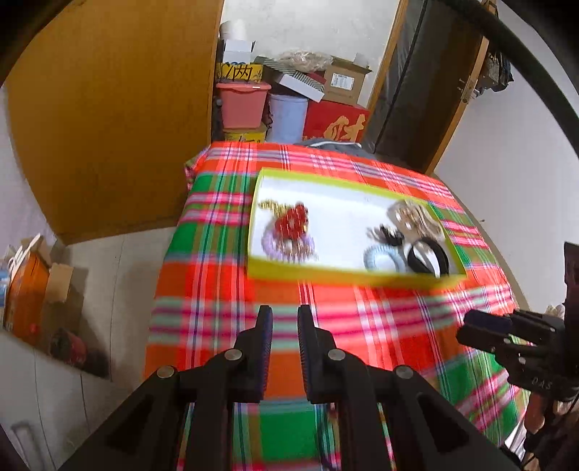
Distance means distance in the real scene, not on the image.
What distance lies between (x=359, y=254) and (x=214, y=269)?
16.1cm

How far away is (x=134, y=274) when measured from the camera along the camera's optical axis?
693mm

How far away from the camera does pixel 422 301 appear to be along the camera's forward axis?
22.5 centimetres

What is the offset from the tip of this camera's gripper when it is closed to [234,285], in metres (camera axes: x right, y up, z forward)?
(-0.048, 0.005, 0.070)

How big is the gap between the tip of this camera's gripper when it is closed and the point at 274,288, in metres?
0.08

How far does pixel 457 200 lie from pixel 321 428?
82.03 inches

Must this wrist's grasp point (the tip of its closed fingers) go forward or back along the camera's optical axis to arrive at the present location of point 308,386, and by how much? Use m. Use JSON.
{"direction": "back", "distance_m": 0.064}

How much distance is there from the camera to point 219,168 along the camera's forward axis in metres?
0.32

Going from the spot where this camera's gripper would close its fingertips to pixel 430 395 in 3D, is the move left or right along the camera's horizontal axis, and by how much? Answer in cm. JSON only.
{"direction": "right", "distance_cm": 4.7}

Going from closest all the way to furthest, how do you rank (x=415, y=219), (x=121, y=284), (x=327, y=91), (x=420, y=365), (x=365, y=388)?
(x=365, y=388)
(x=420, y=365)
(x=415, y=219)
(x=121, y=284)
(x=327, y=91)

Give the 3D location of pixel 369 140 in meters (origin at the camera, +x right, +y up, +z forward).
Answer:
(0.711, 0.976, 1.658)

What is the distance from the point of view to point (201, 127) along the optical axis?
1.861ft

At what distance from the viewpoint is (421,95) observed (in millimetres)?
1309

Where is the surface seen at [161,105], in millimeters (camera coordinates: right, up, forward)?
(-356, 418, 453)

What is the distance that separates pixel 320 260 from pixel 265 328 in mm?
147

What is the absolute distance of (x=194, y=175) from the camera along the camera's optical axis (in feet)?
1.39

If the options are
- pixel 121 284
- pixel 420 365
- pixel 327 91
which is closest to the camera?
pixel 420 365

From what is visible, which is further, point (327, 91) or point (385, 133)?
point (385, 133)

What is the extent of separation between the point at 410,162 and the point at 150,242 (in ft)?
7.16

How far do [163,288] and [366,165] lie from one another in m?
0.42

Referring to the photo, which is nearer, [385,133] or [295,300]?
[295,300]

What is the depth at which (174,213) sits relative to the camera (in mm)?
796

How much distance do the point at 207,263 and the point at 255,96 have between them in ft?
2.66

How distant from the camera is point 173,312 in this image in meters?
0.17

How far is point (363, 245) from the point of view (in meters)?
0.26

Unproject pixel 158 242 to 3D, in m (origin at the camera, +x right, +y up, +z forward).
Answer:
(-0.522, 0.040, 0.799)
